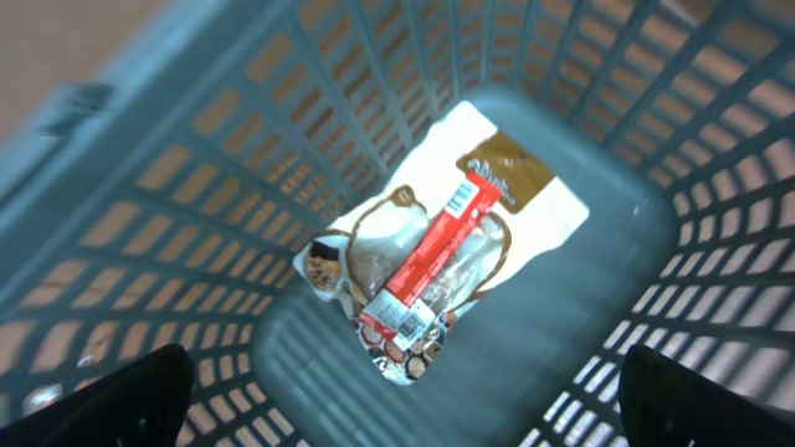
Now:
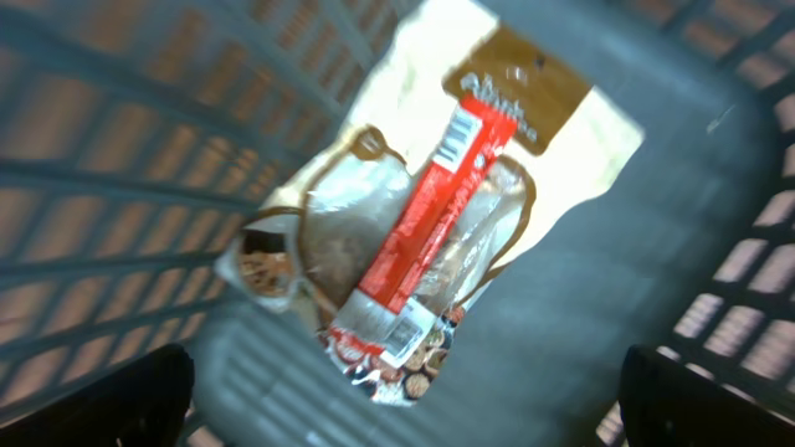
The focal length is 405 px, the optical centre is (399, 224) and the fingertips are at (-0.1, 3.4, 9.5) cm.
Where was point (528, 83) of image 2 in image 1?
[513, 169]
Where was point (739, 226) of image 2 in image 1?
[650, 277]
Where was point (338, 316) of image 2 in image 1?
[368, 305]
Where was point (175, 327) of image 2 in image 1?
[254, 300]
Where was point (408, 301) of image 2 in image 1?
[417, 300]
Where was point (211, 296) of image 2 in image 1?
[280, 285]
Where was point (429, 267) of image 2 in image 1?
[434, 279]
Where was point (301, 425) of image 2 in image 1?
[324, 396]
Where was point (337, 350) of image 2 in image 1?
[363, 332]
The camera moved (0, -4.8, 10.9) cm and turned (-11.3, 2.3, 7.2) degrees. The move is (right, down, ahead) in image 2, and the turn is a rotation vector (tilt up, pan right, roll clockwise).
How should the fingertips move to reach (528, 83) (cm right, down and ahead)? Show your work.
Same point in image 1: (513, 169)
Lens distortion: small
Without the rotation = (513, 169) rotated by (11.3, -2.3, -7.2) degrees = (488, 72)
Parallax in x = 488 − 528 = -40 px
Pixels from centre = 488 − 399 = 89 px
Depth = (focal length × move right − pixels from centre × move ahead) / parallax = (405 × 0 − 89 × 10.9) / (-40) = (0 − 970.1) / (-40) = -970.1 / (-40) = 24.3 cm
Right of the camera = (x − centre x) × depth / focal length = (528 − 399) × 24.3 / 405 = 7.7 cm
Down from the camera = (y − centre y) × depth / focal length = (83 − 224) × 24.3 / 405 = -8.5 cm
Offset = (right, down, depth) − fingertips = (7.7, -8.5, 24.3) − (-0.1, 3.4, 9.5) = (7.8, -11.9, 14.8) cm
Would the fingertips close on that exact spot? no
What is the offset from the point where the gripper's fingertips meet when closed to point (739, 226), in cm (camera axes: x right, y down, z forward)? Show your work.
Same point in image 1: (650, 277)
Lens distortion: small
Without the rotation = (650, 277) rotated by (11.3, -2.3, -7.2) degrees = (628, 167)
Parallax in x = 628 − 739 = -111 px
Pixels from centre = 628 − 399 = 229 px
Depth = (focal length × move right − pixels from centre × move ahead) / parallax = (405 × 0 − 229 × 10.9) / (-111) = (0 − 2496.1) / (-111) = -2496.1 / (-111) = 22.5 cm
Right of the camera ≈ 19.2 cm
Down from the camera ≈ 0.1 cm
Offset = (right, down, depth) − fingertips = (19.2, 0.1, 22.5) − (-0.1, 3.4, 9.5) = (19.3, -3.3, 13.0) cm
Would the fingertips close on that exact spot? no
